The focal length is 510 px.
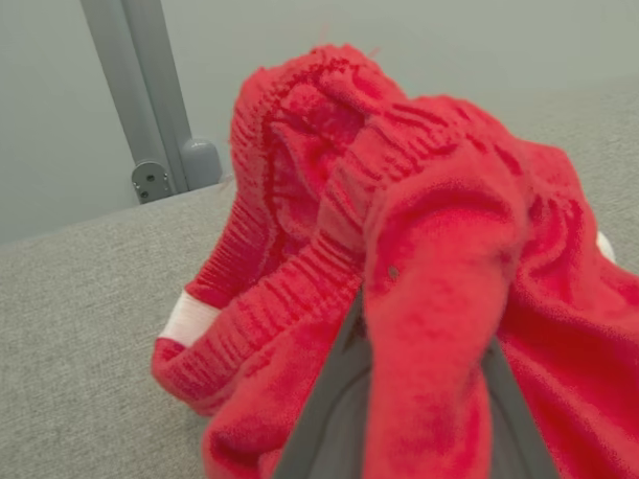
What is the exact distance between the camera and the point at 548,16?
74.0 centimetres

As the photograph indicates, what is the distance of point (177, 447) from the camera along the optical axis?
167 mm

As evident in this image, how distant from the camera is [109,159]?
1.901 feet

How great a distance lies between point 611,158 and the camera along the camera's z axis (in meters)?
0.303

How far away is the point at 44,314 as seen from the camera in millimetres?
228

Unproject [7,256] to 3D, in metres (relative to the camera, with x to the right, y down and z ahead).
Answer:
(-0.153, 0.009, 0.278)

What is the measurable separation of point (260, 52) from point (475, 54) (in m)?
0.321

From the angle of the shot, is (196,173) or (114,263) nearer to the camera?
(114,263)

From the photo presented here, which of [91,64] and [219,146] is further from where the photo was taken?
[219,146]

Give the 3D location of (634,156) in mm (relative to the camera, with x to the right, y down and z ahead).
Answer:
(203, -54, 304)

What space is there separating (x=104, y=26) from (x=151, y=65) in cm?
5.6

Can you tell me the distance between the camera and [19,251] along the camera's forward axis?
284 mm

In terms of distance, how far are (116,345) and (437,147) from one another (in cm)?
16.3

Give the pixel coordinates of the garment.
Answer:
(618, 433)

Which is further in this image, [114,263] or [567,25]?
[567,25]

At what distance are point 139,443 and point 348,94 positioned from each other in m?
0.131

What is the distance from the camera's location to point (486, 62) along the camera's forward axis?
2.426 ft

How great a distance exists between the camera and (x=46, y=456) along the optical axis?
17.0 cm
